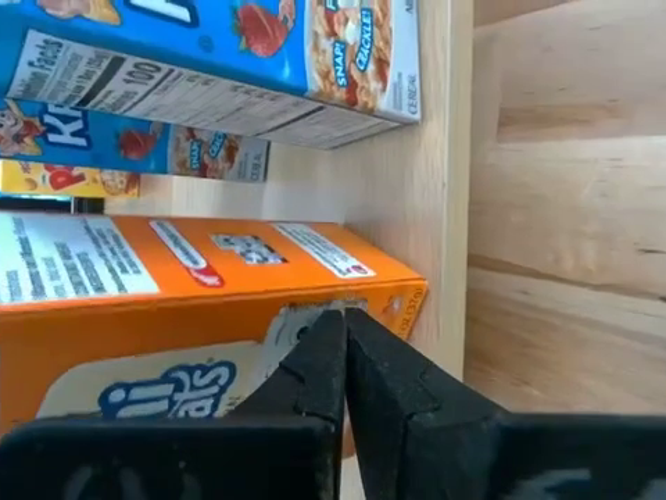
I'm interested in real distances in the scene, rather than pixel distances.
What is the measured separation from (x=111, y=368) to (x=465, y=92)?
0.121 m

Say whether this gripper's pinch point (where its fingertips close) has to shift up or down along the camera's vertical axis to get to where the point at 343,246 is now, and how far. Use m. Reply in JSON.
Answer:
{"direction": "up", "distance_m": 0.020}

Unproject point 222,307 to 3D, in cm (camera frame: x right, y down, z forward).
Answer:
(-2.3, 1.2, 9.1)

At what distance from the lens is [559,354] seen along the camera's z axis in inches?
6.11

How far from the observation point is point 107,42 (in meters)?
0.077

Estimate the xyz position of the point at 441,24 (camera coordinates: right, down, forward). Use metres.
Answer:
(0.031, -0.066, 0.133)

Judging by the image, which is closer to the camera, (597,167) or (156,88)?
(156,88)

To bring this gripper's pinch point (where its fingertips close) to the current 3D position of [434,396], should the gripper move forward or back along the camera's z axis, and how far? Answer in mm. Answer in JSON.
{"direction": "back", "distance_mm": 44}

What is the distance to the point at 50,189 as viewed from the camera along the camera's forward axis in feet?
1.327

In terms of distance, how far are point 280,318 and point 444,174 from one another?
66mm

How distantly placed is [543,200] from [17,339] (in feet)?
0.510

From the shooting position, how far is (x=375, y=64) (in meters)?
0.122

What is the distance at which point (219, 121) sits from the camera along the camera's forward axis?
12.3 centimetres

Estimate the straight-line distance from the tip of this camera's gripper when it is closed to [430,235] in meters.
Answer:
0.045

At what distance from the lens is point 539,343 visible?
0.160m

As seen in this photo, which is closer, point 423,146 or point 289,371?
point 289,371

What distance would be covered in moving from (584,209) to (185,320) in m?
0.129

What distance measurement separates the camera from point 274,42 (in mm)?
100

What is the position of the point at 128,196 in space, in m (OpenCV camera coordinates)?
(-0.215, -0.056, 0.456)

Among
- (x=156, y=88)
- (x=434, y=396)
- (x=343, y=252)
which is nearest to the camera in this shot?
(x=434, y=396)

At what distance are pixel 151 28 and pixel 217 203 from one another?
0.531 ft

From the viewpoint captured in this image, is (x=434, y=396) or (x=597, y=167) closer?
(x=434, y=396)

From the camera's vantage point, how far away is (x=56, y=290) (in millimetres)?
74

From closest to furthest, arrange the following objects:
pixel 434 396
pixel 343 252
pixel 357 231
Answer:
1. pixel 434 396
2. pixel 343 252
3. pixel 357 231

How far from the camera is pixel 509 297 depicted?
0.168 m

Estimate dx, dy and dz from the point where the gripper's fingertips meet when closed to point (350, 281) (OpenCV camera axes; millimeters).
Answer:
(2, -11, 7)

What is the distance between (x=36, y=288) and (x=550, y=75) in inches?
6.41
